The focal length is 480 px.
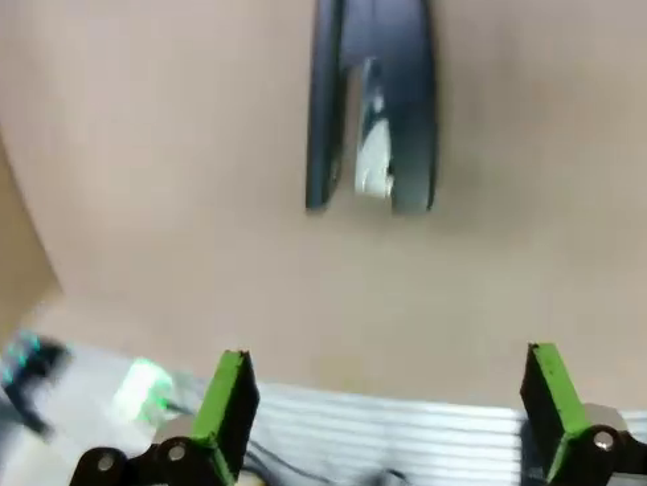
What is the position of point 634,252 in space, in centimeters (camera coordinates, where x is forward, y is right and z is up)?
(20.8, 15.7, -0.5)

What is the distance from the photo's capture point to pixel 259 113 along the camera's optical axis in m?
0.231

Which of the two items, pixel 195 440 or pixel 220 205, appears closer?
pixel 195 440

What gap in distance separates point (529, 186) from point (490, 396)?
0.154m

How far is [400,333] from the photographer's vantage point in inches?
11.16

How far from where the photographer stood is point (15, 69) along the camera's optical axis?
0.852 feet

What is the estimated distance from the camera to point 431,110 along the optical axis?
0.596 ft

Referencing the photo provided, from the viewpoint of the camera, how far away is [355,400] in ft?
1.805

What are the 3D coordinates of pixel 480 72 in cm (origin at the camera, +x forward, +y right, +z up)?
(18.8, 6.6, 7.3)

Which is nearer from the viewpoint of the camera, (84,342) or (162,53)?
(162,53)

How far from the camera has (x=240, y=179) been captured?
256mm

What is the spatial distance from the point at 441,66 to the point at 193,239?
17.8 cm

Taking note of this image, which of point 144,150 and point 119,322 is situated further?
point 119,322

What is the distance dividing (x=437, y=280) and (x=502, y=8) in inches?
5.64

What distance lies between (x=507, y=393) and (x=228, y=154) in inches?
8.92

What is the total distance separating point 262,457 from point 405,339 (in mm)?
504

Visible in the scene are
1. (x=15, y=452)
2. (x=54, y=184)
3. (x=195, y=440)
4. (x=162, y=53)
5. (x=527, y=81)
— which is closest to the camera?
(x=195, y=440)

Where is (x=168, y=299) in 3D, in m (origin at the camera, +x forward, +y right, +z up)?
(0.331, -0.111, -0.040)

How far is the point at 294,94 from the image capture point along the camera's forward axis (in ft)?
0.721

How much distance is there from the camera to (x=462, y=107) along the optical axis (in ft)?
0.654

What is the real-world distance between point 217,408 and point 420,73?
13.5cm

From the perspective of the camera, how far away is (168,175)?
0.268 m

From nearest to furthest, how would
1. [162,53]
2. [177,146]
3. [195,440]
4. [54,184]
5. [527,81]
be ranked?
[195,440] < [527,81] < [162,53] < [177,146] < [54,184]
